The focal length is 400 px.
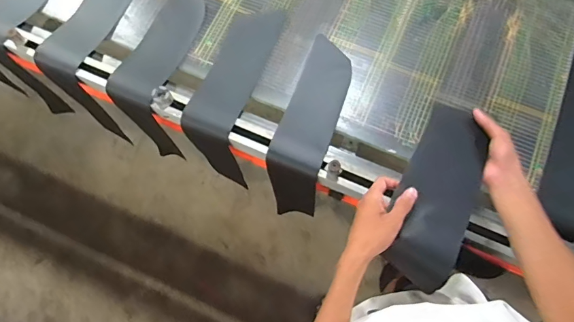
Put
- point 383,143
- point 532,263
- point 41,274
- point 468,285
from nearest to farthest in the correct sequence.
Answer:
point 532,263 → point 468,285 → point 383,143 → point 41,274

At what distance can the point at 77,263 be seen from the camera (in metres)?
1.496

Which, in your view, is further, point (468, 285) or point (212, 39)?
point (212, 39)

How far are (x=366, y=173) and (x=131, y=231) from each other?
113.9cm

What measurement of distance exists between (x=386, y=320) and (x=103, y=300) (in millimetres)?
1268

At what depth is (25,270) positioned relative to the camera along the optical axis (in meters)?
1.475

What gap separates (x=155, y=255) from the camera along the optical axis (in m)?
1.602

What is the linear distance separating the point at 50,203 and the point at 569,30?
1.827 meters

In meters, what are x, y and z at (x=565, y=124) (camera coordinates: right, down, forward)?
(0.636, -0.083, 0.910)

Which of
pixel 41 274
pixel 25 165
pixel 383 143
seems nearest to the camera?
pixel 383 143

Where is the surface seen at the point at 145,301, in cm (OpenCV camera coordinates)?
(-51.9, 51.9, 146.6)

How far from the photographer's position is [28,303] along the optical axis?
1450 millimetres

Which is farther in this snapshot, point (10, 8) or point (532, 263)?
point (10, 8)

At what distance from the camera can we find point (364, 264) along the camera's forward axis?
1.756 feet

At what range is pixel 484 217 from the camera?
807mm

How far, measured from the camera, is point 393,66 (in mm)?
925

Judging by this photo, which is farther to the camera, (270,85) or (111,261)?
(111,261)

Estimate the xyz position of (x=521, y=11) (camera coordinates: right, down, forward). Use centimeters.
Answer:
(57.9, -36.9, 98.2)

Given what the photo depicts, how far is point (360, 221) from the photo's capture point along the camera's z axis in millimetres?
572

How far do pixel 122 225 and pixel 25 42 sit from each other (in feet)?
2.891

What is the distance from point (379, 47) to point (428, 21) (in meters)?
0.150

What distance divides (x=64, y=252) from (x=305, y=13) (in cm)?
124.7

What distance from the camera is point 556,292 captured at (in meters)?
0.520
